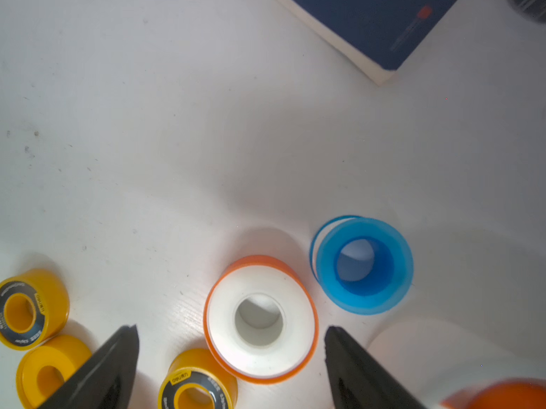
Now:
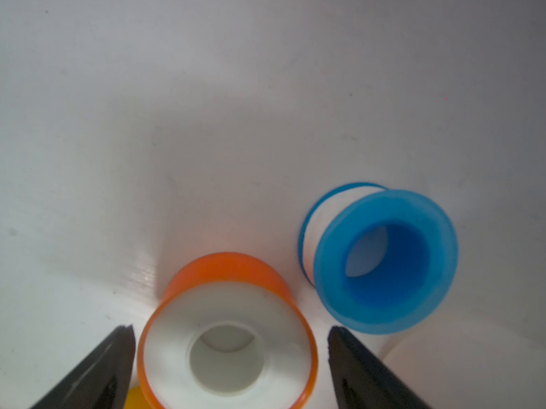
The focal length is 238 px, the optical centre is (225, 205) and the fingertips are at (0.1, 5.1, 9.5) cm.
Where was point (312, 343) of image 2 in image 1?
[315, 316]
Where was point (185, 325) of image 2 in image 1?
[233, 293]
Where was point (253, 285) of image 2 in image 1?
[277, 270]
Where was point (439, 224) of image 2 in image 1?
[398, 242]
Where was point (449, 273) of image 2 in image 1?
[408, 276]
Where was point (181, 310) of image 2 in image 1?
[230, 283]
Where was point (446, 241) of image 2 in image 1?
[404, 253]
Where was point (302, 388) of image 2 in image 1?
[308, 348]
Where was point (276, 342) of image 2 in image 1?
[291, 311]
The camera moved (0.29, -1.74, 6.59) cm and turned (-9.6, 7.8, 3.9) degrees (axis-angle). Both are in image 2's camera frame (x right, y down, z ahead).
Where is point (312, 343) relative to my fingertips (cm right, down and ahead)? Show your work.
Same point in image 1: (315, 316)
Lens distortion: small
Corrected for the turn = (315, 316) rotated by (9.6, -7.8, -3.9) degrees = (281, 263)
Disparity in y = 263 - 343 = -80 px
Pixels from centre = 263 - 205 = 58 px
Depth = (focal length × move down - pixels from centre × move ahead) / disparity = (238 × (-1.74) - 58 × 6.59) / (-80) = (-414.12 - 382.22) / (-80) = -796.34 / (-80) = 10.0 cm
Right of the camera ≈ 3.6 cm
Down from the camera ≈ 5.4 cm
Offset = (right, down, depth) - fingertips = (3.6, 5.4, 10.0) - (0.1, 5.1, 9.5) = (3.5, 0.3, 0.5) cm
Is that point where the fingertips would close? maybe
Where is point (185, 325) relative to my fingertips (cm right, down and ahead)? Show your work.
Same point in image 1: (233, 293)
Lens distortion: small
Corrected for the turn = (233, 293) rotated by (9.6, -7.8, -3.9) degrees = (205, 250)
Disparity in y = 250 - 325 = -75 px
Pixels from centre = 250 - 205 = 45 px
Depth = (focal length × move down - pixels from centre × move ahead) / disparity = (238 × (-1.74) - 45 × 6.59) / (-75) = (-414.12 - 296.55) / (-75) = -710.67 / (-75) = 9.5 cm
Right of the camera ≈ -1.6 cm
Down from the camera ≈ 4.5 cm
Offset = (right, down, depth) - fingertips = (-1.6, 4.5, 9.5) - (0.1, 5.1, 9.5) = (-1.7, -0.6, 0.0) cm
Is that point where the fingertips would close? yes
